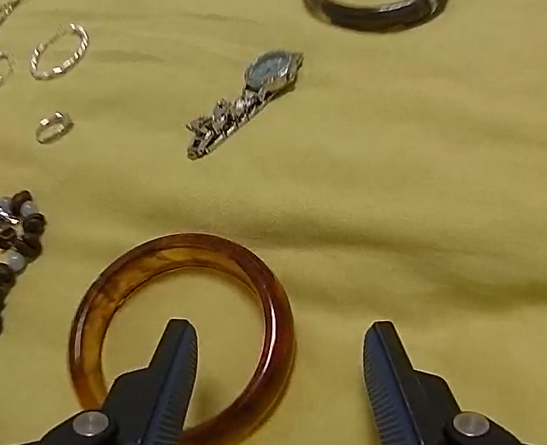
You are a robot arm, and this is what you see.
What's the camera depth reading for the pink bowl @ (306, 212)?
Not in this picture.
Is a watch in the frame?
Yes.
